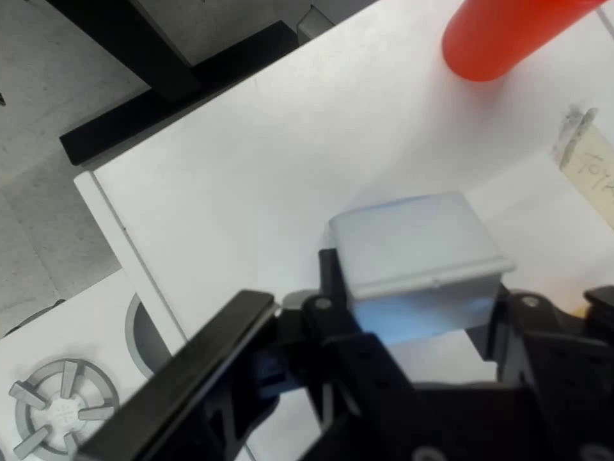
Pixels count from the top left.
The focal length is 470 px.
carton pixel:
(421,250)
